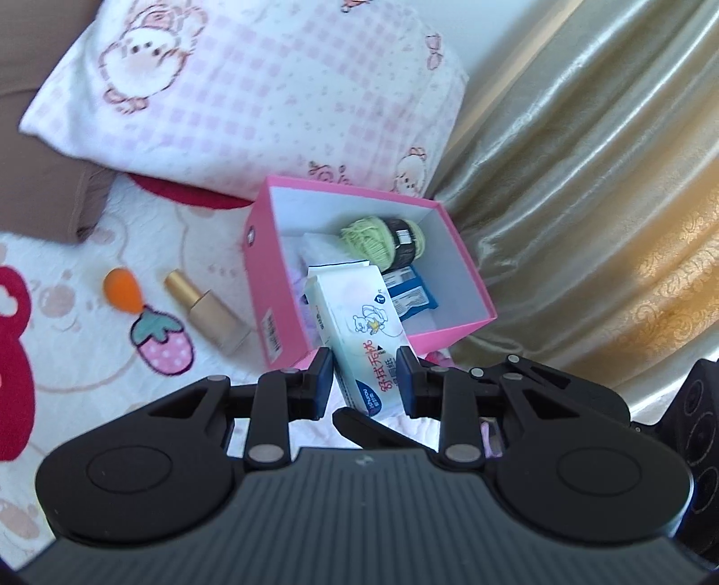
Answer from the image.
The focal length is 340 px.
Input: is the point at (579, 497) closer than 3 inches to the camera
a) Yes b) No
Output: a)
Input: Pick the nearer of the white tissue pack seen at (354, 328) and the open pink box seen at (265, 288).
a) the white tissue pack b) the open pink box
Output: a)
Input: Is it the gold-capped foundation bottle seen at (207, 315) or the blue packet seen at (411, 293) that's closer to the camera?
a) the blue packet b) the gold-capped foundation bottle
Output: b)
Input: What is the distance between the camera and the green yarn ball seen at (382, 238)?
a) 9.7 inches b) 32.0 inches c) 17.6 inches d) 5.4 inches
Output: c)
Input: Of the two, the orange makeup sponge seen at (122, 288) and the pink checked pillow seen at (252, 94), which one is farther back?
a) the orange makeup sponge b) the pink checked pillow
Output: b)
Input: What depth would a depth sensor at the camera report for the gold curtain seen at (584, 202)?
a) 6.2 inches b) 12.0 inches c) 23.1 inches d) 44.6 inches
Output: c)
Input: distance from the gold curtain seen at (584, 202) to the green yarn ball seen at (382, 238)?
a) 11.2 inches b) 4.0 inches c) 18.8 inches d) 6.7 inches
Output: c)
